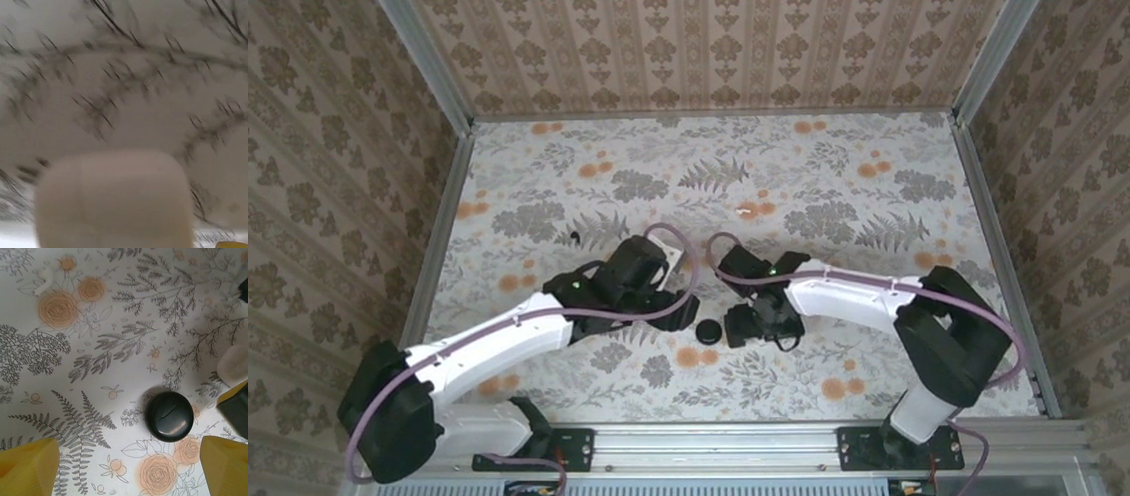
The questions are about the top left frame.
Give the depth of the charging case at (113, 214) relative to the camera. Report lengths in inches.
~3.2 in.
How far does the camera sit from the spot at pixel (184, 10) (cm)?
~8.7 cm.
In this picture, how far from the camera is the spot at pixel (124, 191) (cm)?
~8.3 cm.
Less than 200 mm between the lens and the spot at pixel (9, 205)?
Yes.
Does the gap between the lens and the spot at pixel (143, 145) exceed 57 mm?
Yes.
